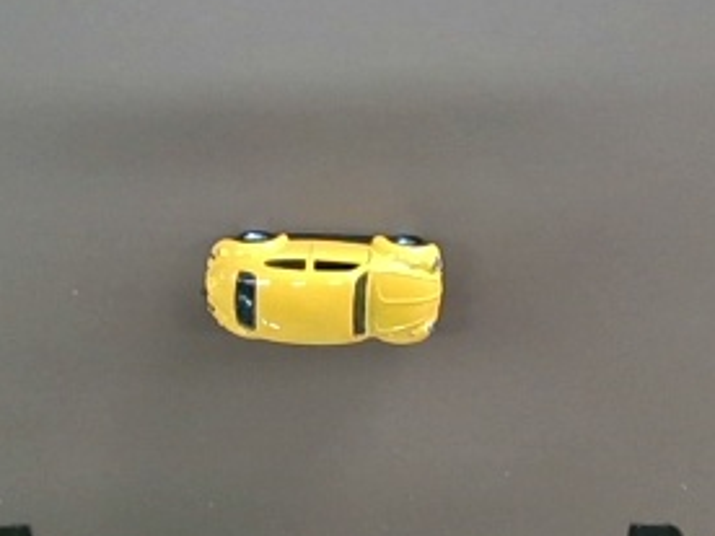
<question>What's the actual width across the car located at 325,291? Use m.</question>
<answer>About 0.047m</answer>
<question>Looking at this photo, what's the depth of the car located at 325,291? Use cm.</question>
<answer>About 41.6cm</answer>
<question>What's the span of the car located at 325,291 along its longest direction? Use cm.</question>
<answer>About 10.3cm</answer>
